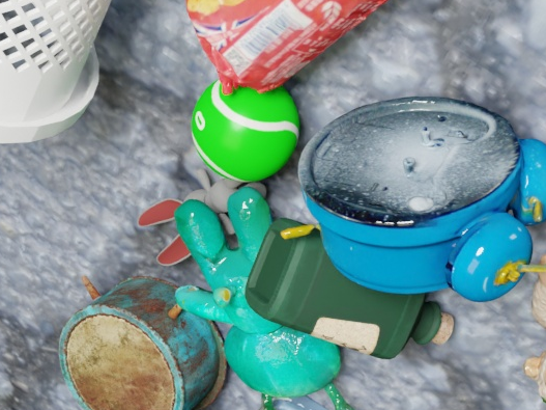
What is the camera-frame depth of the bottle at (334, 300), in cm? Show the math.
Edge pixels: (257, 254), (445, 338)
Actual size parallel to the image plane ≈ 12.9 cm
Apparent size = √((445 - 257)² + (338 - 254)²) = 206 px
Focal length ≈ 950 px
Depth = focal length · actual size / apparent size = 950 · 12.9 / 206 = 59.5 cm
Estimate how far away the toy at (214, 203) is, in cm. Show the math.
Edge pixels: (158, 263), (262, 183)
Actual size parallel to the image plane ≈ 9.0 cm
Apparent size = √((262 - 158)² + (263 - 183)²) = 131 px
Depth = focal length · actual size / apparent size = 950 · 9.0 / 131 = 65.3 cm
